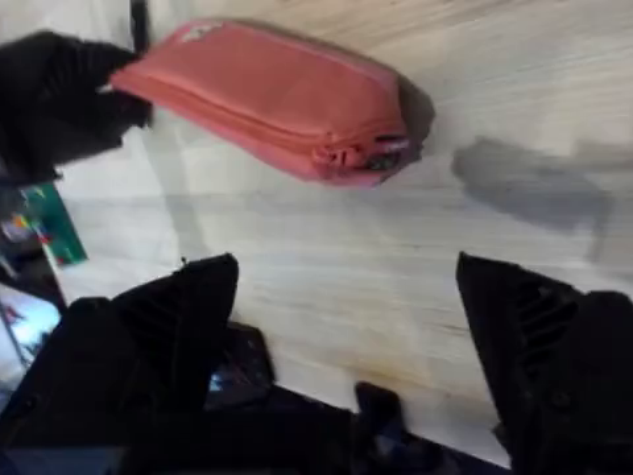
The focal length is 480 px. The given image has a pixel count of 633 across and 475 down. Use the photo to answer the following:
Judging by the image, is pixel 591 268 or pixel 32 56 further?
pixel 32 56

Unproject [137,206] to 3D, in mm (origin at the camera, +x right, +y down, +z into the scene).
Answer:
(-225, -39, 624)

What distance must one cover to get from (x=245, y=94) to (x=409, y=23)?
0.108 metres

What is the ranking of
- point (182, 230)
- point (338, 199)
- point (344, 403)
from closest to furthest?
point (338, 199) → point (344, 403) → point (182, 230)

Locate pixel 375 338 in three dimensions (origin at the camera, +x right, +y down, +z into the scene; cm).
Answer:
(5.0, 8.5, 40.7)

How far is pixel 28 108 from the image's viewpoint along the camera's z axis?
355mm

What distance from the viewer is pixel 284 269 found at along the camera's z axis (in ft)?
1.510

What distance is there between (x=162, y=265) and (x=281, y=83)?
406 millimetres

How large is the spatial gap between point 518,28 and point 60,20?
555 millimetres

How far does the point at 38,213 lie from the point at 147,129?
0.370 m

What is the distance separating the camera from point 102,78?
0.368 metres

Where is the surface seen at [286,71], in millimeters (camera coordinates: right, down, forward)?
(-18, -103, 301)

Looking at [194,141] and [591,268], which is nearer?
[591,268]

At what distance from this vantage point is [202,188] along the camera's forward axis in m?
0.508

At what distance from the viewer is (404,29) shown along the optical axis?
291 millimetres

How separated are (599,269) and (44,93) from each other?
38.3 centimetres

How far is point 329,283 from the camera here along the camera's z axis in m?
0.423

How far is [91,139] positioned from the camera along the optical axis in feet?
1.226

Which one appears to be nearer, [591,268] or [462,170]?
[591,268]

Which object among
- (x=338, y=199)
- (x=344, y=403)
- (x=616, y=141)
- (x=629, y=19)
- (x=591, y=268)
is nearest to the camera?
(x=629, y=19)

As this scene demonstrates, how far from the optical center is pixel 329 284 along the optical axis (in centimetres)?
42.4

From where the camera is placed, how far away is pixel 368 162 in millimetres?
281

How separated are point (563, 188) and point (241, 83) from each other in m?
0.199
